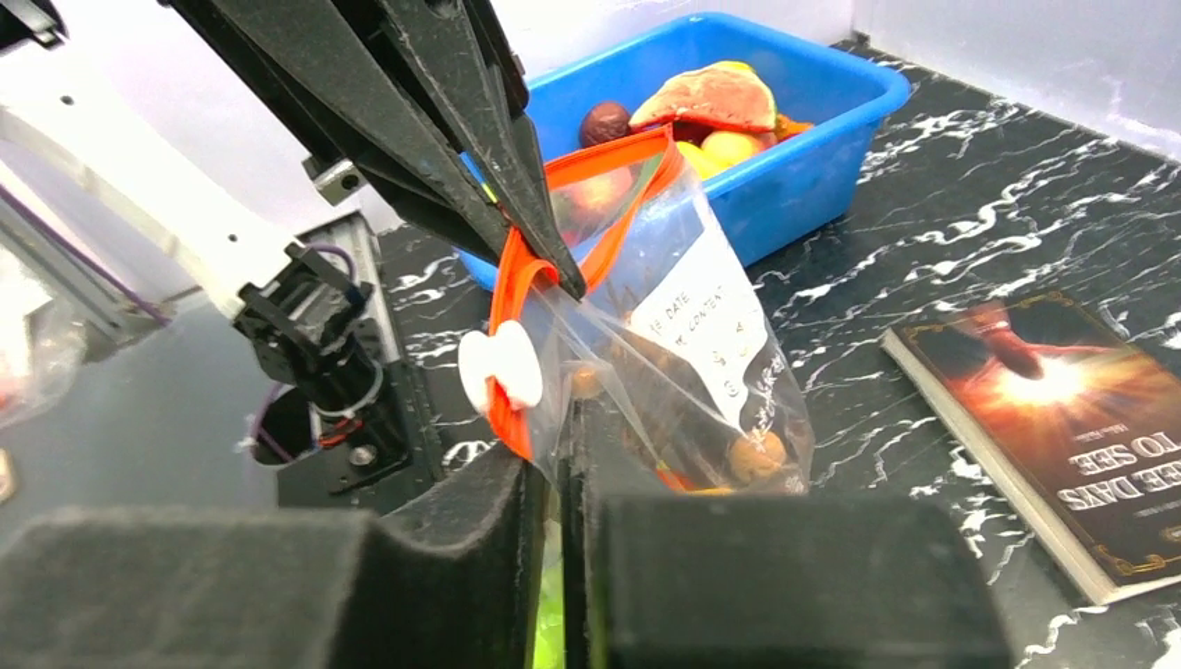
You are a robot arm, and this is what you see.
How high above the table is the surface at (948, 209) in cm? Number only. 0
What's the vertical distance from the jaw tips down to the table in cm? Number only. 26
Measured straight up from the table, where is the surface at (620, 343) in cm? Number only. 27
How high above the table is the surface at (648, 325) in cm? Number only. 26
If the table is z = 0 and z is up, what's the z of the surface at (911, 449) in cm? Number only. 0
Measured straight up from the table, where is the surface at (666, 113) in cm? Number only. 9
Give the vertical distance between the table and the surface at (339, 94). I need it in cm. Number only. 33
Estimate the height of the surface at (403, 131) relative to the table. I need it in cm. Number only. 32
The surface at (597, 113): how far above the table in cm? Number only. 9
